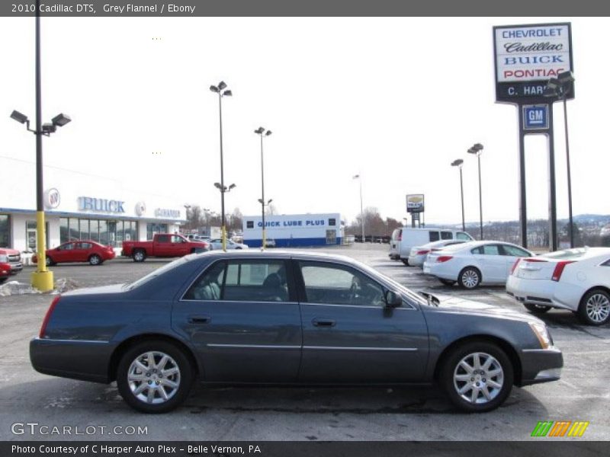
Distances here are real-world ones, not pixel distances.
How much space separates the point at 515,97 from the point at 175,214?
3818 centimetres

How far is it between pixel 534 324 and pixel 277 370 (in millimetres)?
2638

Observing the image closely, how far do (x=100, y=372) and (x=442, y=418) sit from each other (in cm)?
328

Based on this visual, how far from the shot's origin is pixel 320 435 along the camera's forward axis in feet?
14.0

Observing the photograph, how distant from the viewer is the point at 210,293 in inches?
193

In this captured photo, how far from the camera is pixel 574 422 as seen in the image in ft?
15.1

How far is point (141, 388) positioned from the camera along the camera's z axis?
4.67 meters

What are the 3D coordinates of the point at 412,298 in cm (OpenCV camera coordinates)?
(108, 71, 495)

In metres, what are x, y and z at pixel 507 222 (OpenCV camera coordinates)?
(16.22, -0.46, 39.56)

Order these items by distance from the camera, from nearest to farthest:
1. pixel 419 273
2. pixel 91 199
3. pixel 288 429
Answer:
pixel 288 429 → pixel 419 273 → pixel 91 199

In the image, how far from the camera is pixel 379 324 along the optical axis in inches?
187

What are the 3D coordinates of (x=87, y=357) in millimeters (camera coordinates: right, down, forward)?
(-2066, 1227, 4688)

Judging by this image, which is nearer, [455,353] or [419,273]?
[455,353]

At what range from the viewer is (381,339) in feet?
15.4

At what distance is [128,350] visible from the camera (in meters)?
4.73

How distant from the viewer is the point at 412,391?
5523mm

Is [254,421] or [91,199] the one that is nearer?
[254,421]

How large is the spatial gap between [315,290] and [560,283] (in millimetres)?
6080

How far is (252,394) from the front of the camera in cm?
536

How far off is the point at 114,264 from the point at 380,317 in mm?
27361

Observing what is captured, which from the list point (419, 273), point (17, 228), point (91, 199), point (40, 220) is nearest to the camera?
point (40, 220)

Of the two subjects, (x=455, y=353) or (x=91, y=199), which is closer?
(x=455, y=353)

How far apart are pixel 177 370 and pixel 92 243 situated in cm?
2675
